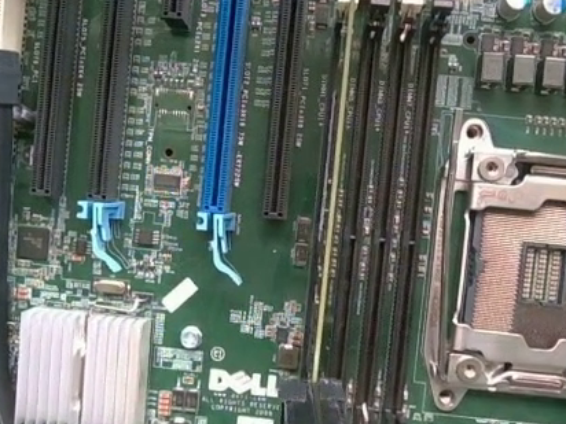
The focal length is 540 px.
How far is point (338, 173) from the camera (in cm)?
19.0
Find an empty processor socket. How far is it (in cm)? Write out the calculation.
Location: (543, 268)
Opposite edges: (532, 395), (555, 156)
Apparent span = √((555 − 532)² + (395 − 156)²) = 240 px
Physical span ≈ 8.3 cm
Depth = focal length × physical span ÷ apparent span = 540 × 8.3 ÷ 240 = 18.7 cm
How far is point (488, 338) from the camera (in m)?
0.186
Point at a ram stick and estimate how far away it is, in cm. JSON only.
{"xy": [327, 195], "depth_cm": 19.1}
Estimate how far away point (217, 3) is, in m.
0.193
